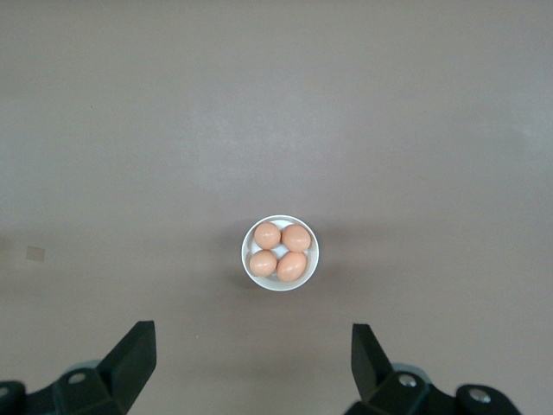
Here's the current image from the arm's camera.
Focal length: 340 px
At what distance from the camera does the spot at pixel (228, 210) appear, in m? A rough figure will do. -> Roughly 0.55 m.
How far does the spot at pixel (10, 189) lie from the point of view of this shot, in m? A rough figure will do. -> I'd estimate 0.54 m.
If I'm looking through this camera, how far away is the spot at pixel (222, 152), in m? A rough figure will do. -> 0.55 m, roughly.
Need depth of the spot at pixel (336, 82) from the camera. In m, please. A rough figure will do. -> Estimated at 0.54 m.
How far into the scene is the spot at pixel (14, 96), counting from the camera, in m? A rough figure will do. -> Depth: 0.53 m.
What is the distance between the camera and the spot at pixel (233, 263), in m? A rough figure will do. -> Maybe 0.56 m.
